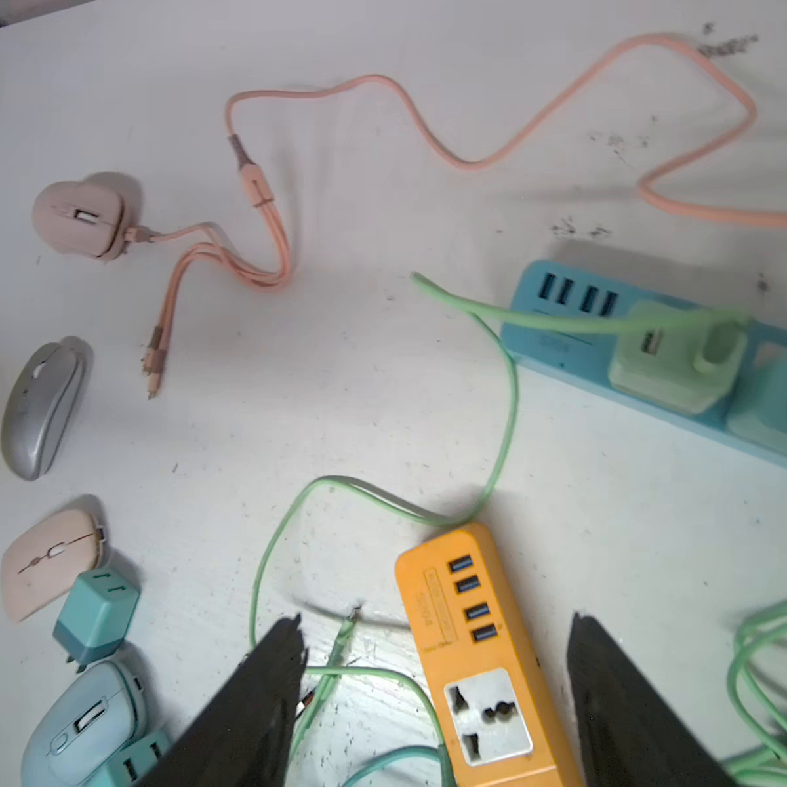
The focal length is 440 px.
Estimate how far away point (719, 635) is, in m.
0.207
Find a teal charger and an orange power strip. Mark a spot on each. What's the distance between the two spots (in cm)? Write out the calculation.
Teal charger: pixel (101, 602), depth: about 30.6 cm
Orange power strip: pixel (486, 679), depth: about 21.0 cm
Gap in the image plane: about 25.7 cm
Depth gap = 30.6 - 21.0 = 9.6 cm
Distance = sqrt(gap in the image plane^2 + depth gap^2) = sqrt(25.7^2 + 9.6^2) = 27.4 cm
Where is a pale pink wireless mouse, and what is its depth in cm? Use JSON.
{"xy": [57, 550], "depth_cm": 33.3}
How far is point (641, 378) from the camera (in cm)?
17.1
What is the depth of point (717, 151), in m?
0.237
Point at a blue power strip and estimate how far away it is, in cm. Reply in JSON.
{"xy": [565, 356], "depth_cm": 21.9}
